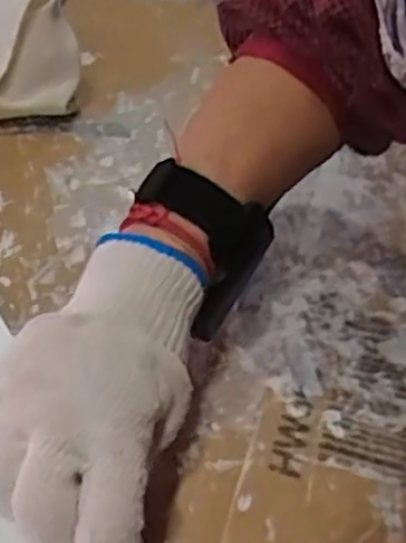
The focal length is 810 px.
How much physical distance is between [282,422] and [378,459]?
50 millimetres

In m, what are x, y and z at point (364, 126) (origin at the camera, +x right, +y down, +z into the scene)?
(0.075, -0.067, 0.398)

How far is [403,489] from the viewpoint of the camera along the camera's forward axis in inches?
15.68

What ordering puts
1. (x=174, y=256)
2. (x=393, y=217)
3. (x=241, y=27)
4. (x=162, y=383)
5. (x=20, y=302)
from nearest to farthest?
(x=162, y=383) < (x=174, y=256) < (x=241, y=27) < (x=20, y=302) < (x=393, y=217)

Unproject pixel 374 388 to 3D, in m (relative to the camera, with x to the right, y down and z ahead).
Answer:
(0.090, 0.062, 0.438)

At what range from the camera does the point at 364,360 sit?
0.450 metres

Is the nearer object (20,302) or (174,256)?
(174,256)

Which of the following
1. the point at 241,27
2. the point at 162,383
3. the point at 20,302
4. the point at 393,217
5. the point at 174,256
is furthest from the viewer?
the point at 393,217

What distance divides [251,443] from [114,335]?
0.120 m

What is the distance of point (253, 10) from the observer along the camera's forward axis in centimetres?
38.7

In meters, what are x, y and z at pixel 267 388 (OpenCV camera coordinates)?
(0.033, 0.062, 0.431)

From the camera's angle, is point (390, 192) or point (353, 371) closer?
point (353, 371)

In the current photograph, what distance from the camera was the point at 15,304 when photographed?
446mm

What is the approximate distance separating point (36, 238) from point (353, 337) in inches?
7.59

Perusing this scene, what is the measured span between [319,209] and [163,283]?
0.669 ft

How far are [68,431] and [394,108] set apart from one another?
207 mm

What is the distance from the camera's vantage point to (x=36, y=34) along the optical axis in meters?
0.520

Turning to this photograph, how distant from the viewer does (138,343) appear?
324 millimetres

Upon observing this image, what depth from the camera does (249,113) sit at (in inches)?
15.04

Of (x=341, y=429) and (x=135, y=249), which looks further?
(x=341, y=429)

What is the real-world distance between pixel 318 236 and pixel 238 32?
0.148m

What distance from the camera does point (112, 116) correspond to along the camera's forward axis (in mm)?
565

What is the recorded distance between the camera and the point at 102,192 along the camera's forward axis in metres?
0.512
